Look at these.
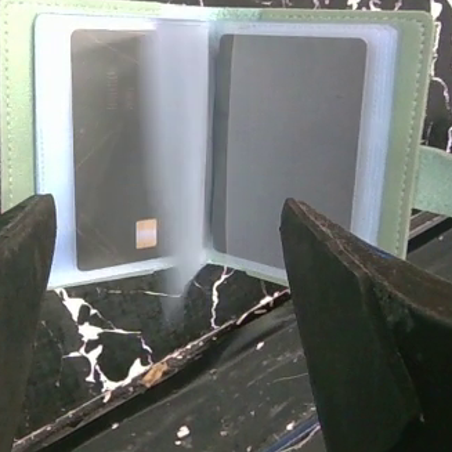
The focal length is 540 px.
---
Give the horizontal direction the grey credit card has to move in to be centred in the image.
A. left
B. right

B.

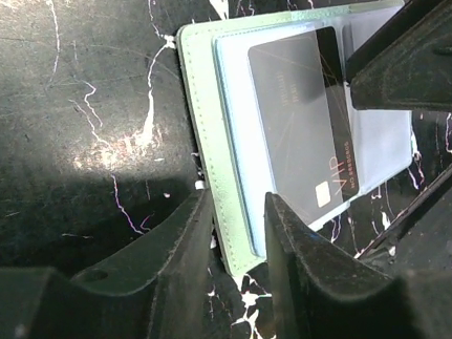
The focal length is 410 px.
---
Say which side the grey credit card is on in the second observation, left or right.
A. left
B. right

B.

